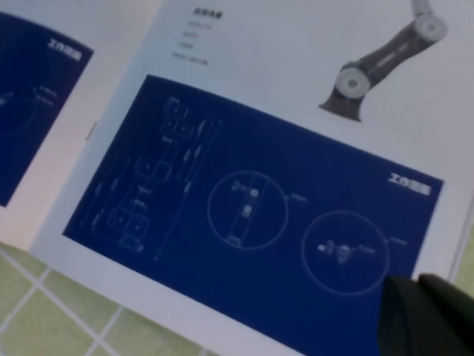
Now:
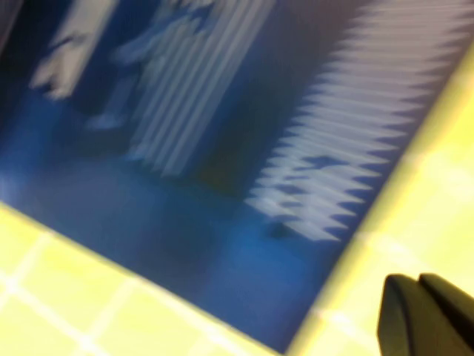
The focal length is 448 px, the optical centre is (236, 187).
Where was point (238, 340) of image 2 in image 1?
out of view
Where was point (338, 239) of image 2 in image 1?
hidden
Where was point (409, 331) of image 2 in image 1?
on the gripper
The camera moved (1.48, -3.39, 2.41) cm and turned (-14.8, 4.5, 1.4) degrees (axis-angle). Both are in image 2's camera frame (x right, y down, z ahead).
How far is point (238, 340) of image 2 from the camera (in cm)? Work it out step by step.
Same point in image 1: out of view, so can't triangulate
Depth by eye ≈ 22.9 cm
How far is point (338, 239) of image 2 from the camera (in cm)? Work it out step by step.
Same point in image 1: hidden, so can't triangulate
Depth by eye ≈ 22.0 cm
